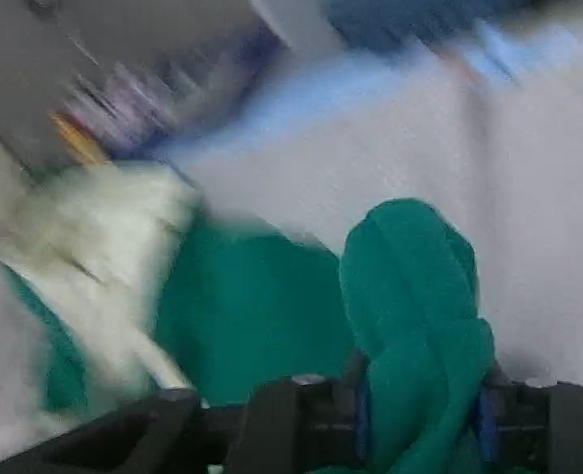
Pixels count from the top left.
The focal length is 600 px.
Q: How far back from the surface at (444, 189) is the surface at (502, 45) along the optical axis, in cm? A rough figure will do. Tell me briefly.
A: 8 cm more distance.
Q: Is it the case that the surface at (476, 226) is closer to the camera than the surface at (387, 175)?
A: yes
Q: Checking: how far is the surface at (466, 209) from my camera right now, in cm? A rough figure will do. Answer in a sentence.
A: It's about 37 cm away.
